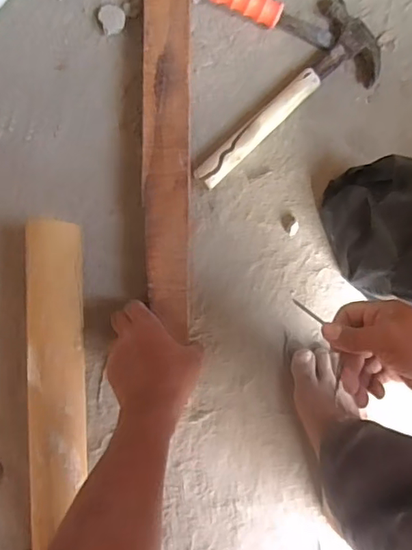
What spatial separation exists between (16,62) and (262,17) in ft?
0.976

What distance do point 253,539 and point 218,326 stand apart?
26.2 cm

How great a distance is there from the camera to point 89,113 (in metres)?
0.621

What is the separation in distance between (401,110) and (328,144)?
4.05 inches

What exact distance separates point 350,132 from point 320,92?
6.3 cm

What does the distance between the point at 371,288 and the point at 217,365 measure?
0.207 m

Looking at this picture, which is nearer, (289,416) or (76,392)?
(76,392)

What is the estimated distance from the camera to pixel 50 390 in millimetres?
560

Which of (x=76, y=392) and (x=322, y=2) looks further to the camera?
(x=322, y=2)

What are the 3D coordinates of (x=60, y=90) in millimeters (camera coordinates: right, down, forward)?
(-174, -221, 618)

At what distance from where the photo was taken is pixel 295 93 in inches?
24.16

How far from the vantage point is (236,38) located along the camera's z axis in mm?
628

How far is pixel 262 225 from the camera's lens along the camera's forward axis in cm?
63.5

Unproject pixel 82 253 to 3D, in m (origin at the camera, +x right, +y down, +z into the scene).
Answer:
(-0.142, -0.025, 0.598)

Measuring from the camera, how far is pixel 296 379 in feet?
2.078

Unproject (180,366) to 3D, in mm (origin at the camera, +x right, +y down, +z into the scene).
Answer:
(-26, 93, 529)

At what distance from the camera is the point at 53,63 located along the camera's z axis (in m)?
0.616

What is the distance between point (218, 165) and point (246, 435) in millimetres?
329

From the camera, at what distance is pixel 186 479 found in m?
0.630

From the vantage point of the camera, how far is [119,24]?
612 mm
